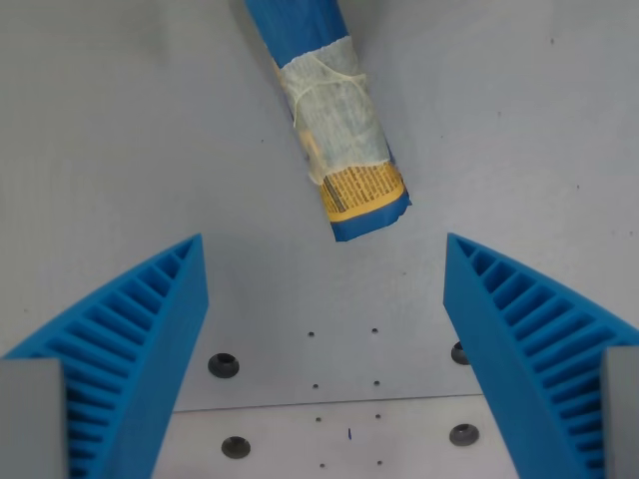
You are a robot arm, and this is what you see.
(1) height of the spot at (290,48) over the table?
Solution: Its height is 0.031 meters.
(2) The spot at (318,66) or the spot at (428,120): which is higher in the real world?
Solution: The spot at (318,66) is higher.
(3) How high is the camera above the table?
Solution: The camera is at 0.291 meters.
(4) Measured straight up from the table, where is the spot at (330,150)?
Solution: Its height is 0.024 meters.
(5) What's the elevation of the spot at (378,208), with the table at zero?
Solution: It's 0.022 meters up.
